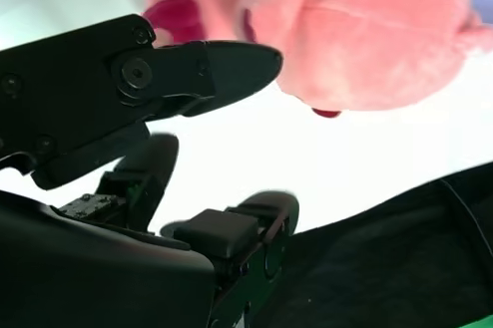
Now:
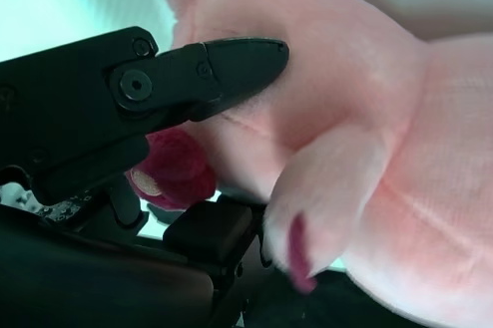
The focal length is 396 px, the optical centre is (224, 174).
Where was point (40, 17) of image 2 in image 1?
hidden
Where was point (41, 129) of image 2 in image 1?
on the gripper
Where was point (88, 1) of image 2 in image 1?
hidden
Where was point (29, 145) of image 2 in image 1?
on the gripper
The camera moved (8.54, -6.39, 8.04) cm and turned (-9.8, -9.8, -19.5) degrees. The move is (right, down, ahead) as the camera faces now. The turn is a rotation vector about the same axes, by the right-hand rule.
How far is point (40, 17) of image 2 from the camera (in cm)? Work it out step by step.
Match in image 1: hidden, so can't triangulate
Depth by eye ~ 22.1 cm
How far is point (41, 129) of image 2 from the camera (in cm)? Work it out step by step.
Match in image 1: it moves with the camera, so can't triangulate
Depth by eye ~ 7.4 cm
